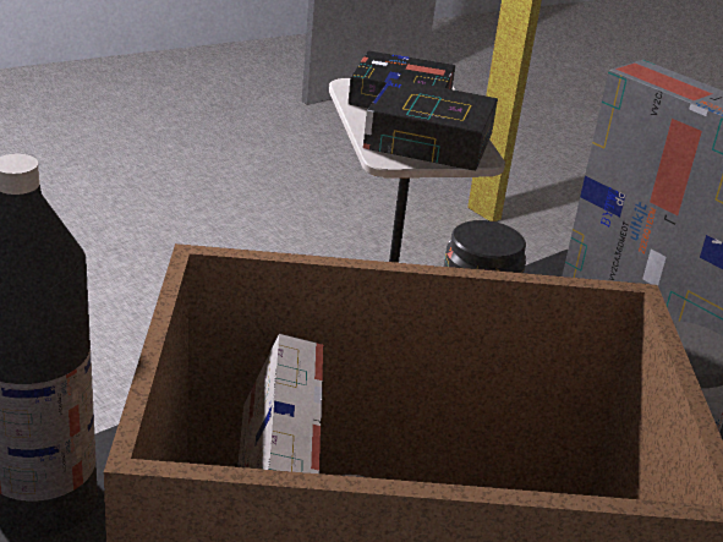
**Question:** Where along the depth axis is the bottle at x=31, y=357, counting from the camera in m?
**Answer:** 0.764

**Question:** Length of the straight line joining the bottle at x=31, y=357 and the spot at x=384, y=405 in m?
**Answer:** 0.294

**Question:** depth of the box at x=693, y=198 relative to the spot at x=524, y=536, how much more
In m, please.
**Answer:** 0.365

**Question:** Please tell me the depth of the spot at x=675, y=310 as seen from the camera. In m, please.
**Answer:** 1.054

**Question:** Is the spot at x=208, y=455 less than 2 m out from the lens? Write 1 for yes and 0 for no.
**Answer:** 1

